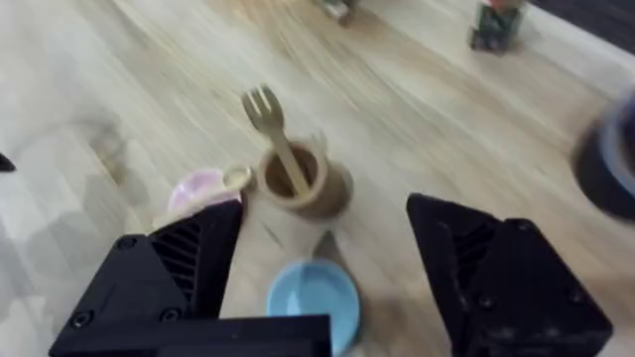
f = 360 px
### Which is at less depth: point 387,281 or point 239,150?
point 387,281

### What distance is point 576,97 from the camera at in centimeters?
29.9 centimeters

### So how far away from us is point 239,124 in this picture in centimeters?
37.8 centimeters

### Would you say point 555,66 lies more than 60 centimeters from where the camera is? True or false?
false

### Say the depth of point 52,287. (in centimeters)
37.7 centimeters

